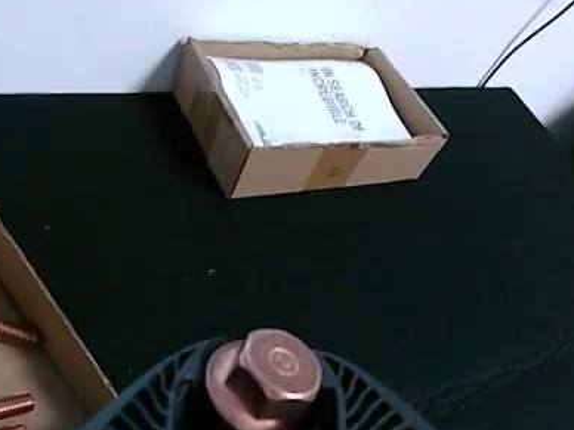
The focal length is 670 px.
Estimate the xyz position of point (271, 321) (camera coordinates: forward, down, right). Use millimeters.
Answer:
(453, 72, -11)

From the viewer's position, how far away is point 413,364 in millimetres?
468

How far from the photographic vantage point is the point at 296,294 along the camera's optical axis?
47.7 centimetres

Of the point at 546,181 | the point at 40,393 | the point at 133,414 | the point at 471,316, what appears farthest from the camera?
the point at 546,181

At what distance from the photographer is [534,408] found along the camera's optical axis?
48.0 centimetres

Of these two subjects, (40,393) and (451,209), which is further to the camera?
(451,209)

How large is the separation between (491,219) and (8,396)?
44.9 centimetres

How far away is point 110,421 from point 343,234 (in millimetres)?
446

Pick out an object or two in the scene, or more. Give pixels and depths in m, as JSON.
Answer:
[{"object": "copper bolt", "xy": [271, 376], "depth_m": 0.110}, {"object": "cardboard box", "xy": [24, 291], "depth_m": 0.389}]

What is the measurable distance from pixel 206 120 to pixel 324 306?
18.0 centimetres

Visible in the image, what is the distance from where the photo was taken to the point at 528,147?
0.762 metres

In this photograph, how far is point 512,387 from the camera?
1.598ft

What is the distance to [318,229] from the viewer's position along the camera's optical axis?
535 millimetres

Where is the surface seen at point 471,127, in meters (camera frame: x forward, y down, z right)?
(0.745, -0.097, 0.204)

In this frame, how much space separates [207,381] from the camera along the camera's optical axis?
110 mm

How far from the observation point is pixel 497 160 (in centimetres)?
71.6

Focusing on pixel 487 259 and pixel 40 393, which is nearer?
pixel 40 393

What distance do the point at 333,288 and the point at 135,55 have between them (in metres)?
0.241
